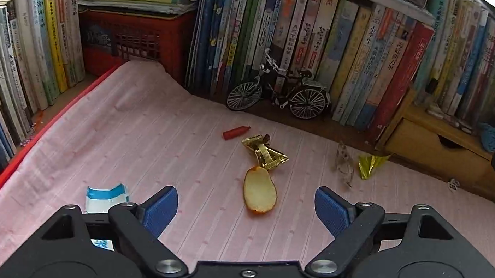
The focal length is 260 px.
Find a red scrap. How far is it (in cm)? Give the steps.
Location: (236, 132)
Edges: (222, 137), (250, 128)
Span in pixels = √((250 - 222)² + (137 - 128)²) = 29 px
Real span ≈ 4.7 cm
Distance from the camera = focal length × real span / span in pixels = 260 × 4.7 / 29 = 42.1 cm
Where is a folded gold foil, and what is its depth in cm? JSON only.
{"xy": [371, 164], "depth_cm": 39.2}
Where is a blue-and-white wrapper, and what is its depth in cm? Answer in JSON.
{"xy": [106, 197], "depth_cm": 28.8}
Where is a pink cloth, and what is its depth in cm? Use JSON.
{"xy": [164, 129], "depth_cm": 39.1}
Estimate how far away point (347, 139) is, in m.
0.448
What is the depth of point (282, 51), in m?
0.419
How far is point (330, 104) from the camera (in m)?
0.471
